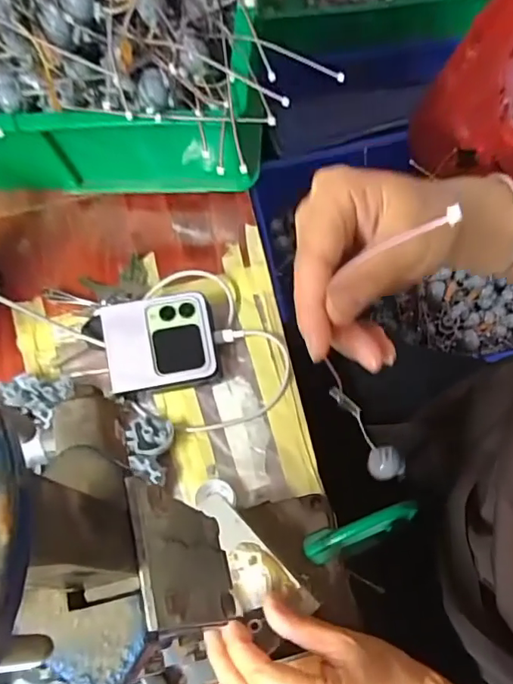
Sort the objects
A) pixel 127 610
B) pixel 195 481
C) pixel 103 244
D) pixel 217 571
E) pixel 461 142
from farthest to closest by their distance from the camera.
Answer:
pixel 461 142 > pixel 103 244 > pixel 195 481 > pixel 217 571 > pixel 127 610

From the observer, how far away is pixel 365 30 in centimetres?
117.4

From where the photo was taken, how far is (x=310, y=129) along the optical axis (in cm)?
120.2

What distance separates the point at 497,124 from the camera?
34.10 inches

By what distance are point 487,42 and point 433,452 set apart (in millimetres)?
662

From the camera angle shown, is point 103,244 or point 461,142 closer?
point 103,244

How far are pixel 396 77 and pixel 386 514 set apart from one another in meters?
1.14

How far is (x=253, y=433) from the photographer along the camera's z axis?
1.392ft

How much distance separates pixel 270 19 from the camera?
1.13 m

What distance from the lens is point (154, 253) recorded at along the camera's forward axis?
1.801ft

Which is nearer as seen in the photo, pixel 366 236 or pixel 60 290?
pixel 366 236

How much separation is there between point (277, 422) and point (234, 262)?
0.17m

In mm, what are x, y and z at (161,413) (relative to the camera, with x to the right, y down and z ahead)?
(-76, 71, 454)

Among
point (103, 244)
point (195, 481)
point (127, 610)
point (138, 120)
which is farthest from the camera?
point (103, 244)

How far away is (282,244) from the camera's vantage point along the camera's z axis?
1.06 meters

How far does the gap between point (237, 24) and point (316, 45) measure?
645 millimetres

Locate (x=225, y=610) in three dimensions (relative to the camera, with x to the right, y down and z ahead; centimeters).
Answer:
(-1.5, 12.5, 21.3)

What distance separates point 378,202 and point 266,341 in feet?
0.72

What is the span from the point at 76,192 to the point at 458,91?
0.62 m

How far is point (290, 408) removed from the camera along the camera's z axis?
1.422 feet

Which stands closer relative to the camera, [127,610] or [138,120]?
[127,610]

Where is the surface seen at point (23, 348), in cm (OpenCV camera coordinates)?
(-20.1, 2.2, 52.3)

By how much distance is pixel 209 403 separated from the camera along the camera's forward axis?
44.5 centimetres
